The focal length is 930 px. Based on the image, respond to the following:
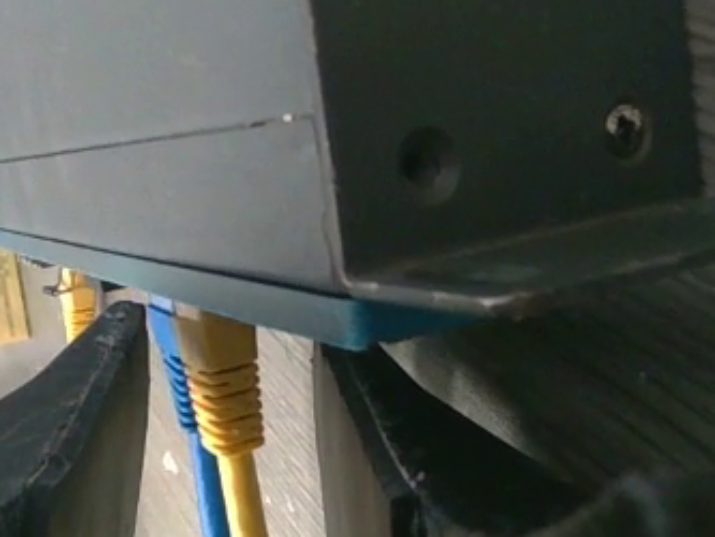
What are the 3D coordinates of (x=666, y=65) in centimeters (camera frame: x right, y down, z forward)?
(3.0, -2.0, 9.5)

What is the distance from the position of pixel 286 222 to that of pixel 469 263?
17 millimetres

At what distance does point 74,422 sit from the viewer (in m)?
0.092

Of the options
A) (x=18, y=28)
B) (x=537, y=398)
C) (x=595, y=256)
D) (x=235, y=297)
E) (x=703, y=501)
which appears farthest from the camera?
(x=18, y=28)

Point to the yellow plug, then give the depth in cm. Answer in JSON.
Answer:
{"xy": [226, 407], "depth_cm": 14.0}

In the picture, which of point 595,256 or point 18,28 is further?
point 18,28

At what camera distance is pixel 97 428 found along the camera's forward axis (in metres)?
0.094

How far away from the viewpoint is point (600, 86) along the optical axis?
0.295ft

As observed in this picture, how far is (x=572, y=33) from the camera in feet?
0.288

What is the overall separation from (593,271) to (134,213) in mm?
70

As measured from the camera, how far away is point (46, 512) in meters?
0.070

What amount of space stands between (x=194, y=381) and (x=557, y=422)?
53 millimetres

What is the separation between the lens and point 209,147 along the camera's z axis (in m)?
0.095

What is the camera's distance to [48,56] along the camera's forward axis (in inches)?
5.56

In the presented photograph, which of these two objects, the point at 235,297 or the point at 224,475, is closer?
the point at 235,297

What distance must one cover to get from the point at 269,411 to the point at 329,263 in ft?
0.423

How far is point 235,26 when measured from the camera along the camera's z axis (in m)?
0.085

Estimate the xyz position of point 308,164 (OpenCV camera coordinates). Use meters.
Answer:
(-0.004, -0.009, 0.079)
